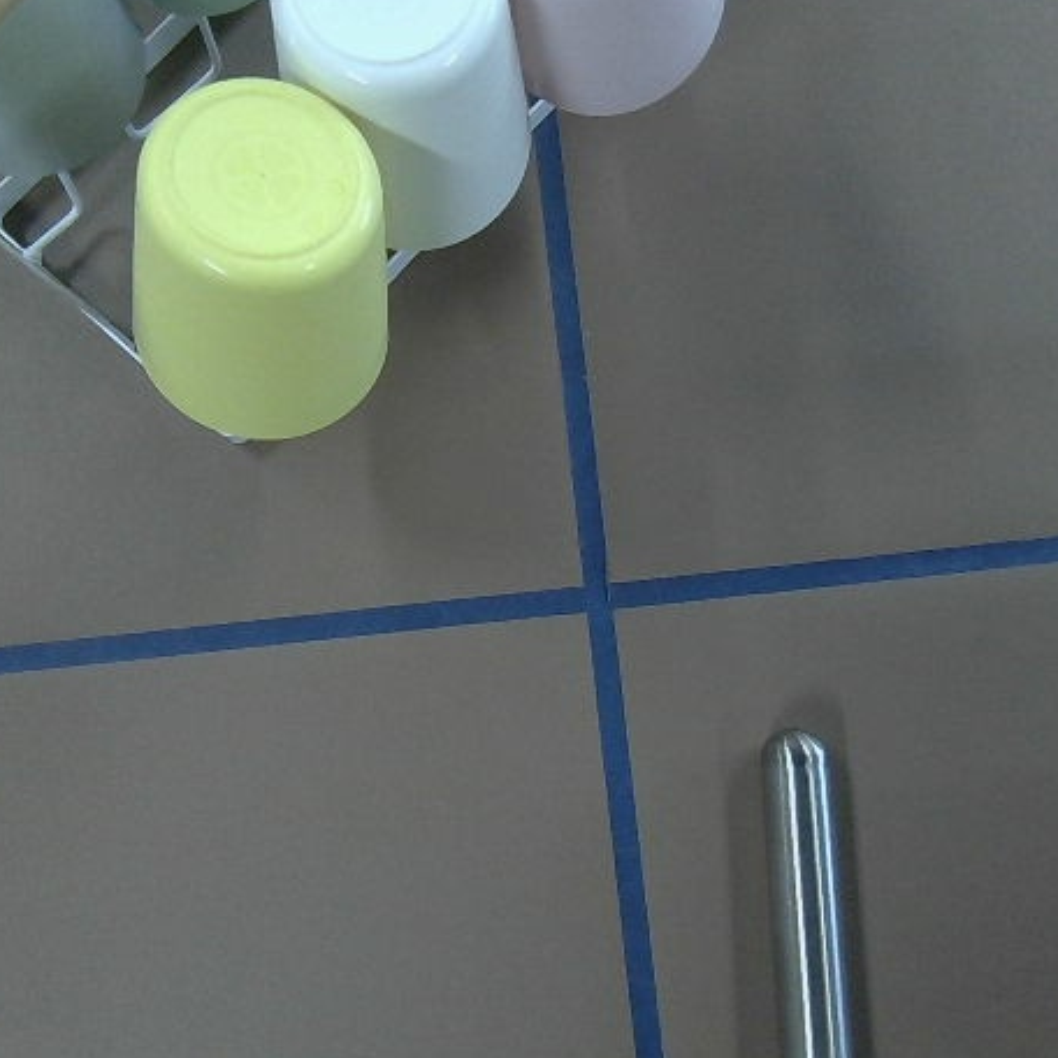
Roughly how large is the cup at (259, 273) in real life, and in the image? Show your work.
True span ≈ 9.6 cm
Endpoints: (259, 80), (259, 437)
Apparent span = 437 − 80 = 357 px
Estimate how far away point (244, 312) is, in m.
0.26
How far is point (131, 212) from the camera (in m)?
0.41
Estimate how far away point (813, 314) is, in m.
0.41
